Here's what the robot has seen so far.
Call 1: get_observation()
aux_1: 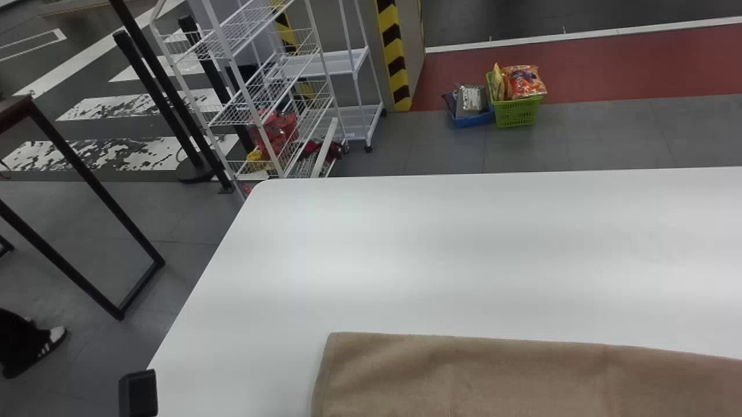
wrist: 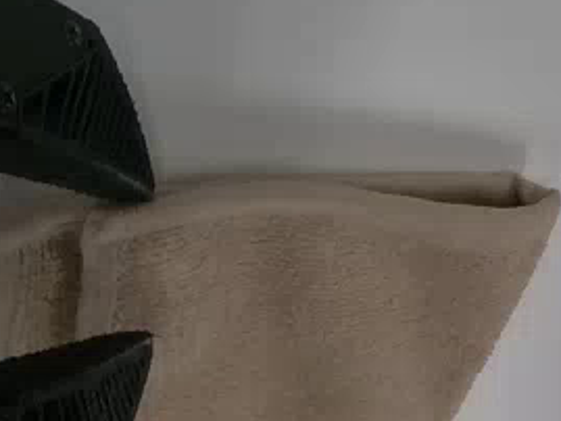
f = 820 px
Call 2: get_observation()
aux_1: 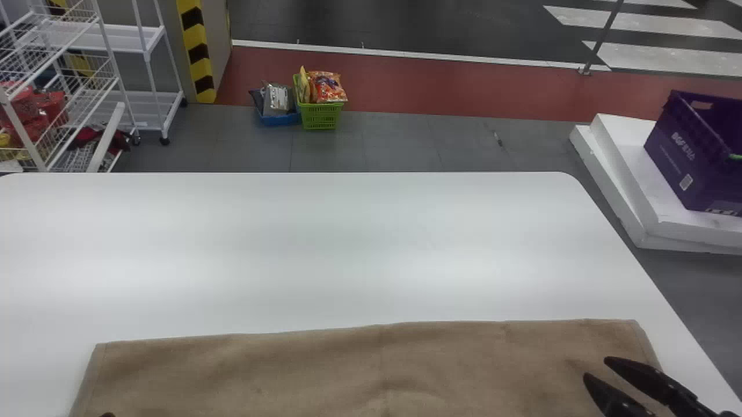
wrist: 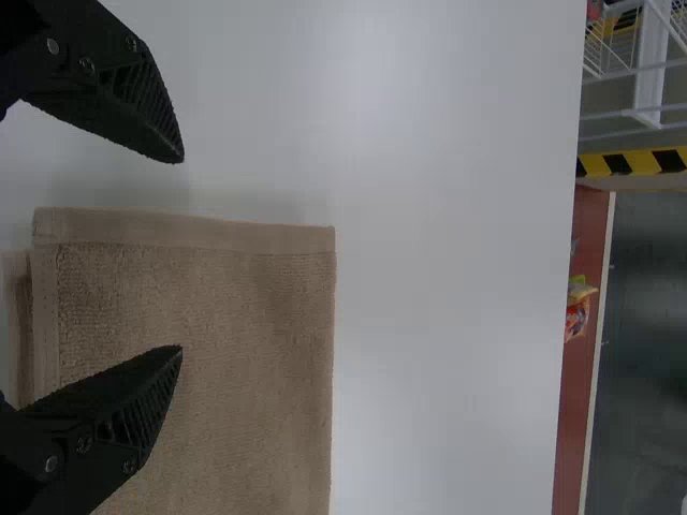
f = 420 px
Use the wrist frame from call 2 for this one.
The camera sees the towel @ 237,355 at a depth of 23 cm.
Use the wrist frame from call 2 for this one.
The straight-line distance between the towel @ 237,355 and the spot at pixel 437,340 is 20 cm.
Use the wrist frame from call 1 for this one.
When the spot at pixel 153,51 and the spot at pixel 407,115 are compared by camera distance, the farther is the spot at pixel 407,115.
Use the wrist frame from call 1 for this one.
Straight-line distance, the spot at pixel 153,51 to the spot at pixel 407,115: 8 cm.
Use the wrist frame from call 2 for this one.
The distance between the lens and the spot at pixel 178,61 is 22 cm.
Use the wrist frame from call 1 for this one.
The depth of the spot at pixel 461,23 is 23 cm.
